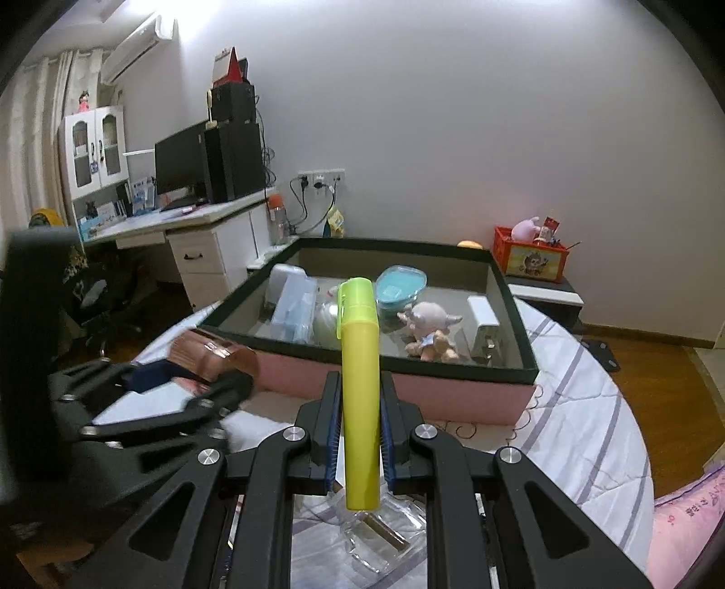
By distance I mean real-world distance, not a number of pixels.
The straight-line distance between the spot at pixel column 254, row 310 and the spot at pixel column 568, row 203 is 55.7 inches.
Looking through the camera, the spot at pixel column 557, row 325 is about 10.9 inches away.
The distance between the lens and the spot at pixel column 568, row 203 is 38.6 inches.
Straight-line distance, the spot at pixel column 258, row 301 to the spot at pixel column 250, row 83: 56.4 inches.
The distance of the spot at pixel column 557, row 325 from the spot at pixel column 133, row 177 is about 101.3 inches.
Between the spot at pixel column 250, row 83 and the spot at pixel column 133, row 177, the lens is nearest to the spot at pixel column 250, row 83.
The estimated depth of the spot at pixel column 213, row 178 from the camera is 39.7 inches.
